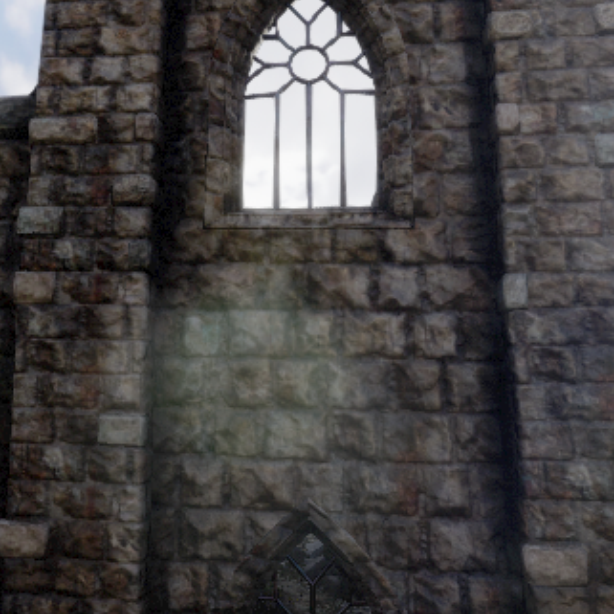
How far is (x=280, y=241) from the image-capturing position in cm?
618

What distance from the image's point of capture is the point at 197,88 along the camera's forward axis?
648 cm

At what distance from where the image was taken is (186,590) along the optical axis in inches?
225

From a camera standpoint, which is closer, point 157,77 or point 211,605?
point 211,605

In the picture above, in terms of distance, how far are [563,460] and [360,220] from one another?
9.34ft

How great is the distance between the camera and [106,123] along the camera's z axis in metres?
6.10

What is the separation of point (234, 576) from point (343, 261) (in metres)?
3.15

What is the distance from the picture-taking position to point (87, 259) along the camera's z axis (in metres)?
5.87

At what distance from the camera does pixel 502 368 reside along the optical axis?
5949 millimetres

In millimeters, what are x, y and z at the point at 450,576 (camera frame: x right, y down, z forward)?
(1270, 2416, 5683)

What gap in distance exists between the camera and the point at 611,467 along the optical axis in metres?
5.49

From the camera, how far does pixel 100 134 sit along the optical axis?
19.9 feet

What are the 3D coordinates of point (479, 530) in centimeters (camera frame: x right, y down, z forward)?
(154, 202, 574)

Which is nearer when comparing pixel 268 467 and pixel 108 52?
pixel 268 467

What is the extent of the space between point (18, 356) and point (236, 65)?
3882 millimetres

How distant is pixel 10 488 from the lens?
5.60 metres

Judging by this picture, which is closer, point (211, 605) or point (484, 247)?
point (211, 605)

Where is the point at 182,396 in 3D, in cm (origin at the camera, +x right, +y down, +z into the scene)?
(-123, 88, 596)

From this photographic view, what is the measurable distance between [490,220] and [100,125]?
405 centimetres

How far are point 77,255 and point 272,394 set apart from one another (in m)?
2.36

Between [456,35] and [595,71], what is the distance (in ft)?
4.63
